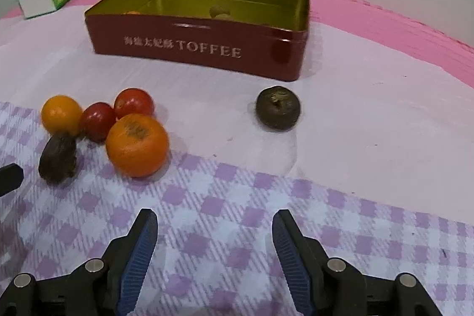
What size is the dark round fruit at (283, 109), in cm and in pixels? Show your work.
Actual size: about 3.3 cm
Edges: (256, 100), (299, 115)
Apparent size = sqrt((299 - 256)^2 + (115 - 100)^2) = 46 px
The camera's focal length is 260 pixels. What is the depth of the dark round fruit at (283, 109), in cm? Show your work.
Depth = focal length * actual size / apparent size = 260 * 3.3 / 46 = 18.7 cm
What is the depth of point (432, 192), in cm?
14.8
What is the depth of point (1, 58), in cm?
29.4
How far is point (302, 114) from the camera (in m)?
0.196
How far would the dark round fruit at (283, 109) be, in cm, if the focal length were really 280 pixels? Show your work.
Depth = focal length * actual size / apparent size = 280 * 3.3 / 46 = 20.1 cm
